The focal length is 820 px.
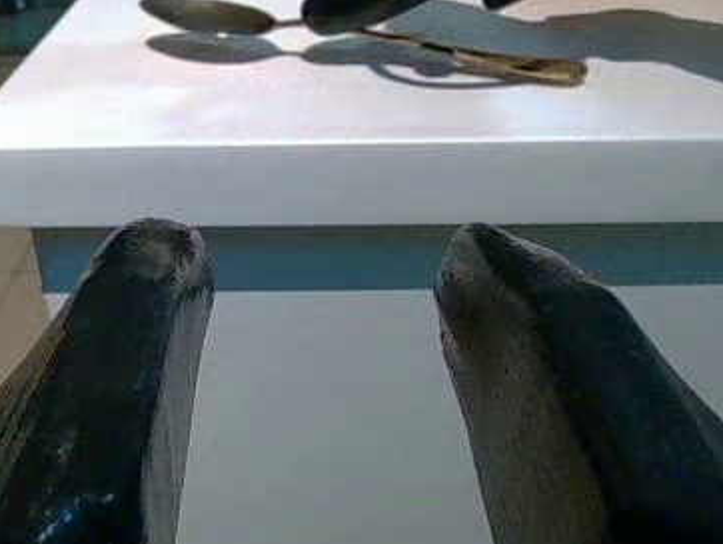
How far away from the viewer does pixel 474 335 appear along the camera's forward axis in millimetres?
94

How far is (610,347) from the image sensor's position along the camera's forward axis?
0.240 feet

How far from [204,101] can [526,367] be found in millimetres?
266

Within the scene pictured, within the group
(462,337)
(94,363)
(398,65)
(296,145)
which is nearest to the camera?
(94,363)

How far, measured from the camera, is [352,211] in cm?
30.5

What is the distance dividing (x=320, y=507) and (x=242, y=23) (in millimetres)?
240

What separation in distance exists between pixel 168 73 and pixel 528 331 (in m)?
0.300

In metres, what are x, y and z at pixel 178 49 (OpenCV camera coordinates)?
(-0.087, -0.106, 0.371)

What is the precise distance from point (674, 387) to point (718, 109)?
0.282 meters

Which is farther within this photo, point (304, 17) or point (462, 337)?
point (304, 17)

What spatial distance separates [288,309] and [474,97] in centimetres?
11.8

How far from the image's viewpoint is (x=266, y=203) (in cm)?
30.1

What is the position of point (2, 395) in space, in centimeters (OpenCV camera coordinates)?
(-3.1, 1.1, 6.8)

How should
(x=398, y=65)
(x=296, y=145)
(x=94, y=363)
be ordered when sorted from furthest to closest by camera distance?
(x=398, y=65) → (x=296, y=145) → (x=94, y=363)

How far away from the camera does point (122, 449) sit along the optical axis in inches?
2.39

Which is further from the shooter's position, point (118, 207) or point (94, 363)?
point (118, 207)

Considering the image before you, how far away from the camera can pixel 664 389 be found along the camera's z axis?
0.231 ft

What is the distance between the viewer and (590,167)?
0.990 feet

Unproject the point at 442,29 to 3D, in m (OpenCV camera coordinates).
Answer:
(0.039, -0.119, 0.396)

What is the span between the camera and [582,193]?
30.7 centimetres

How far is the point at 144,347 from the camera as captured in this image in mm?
68

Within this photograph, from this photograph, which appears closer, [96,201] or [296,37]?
[96,201]

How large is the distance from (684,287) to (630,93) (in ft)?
0.271
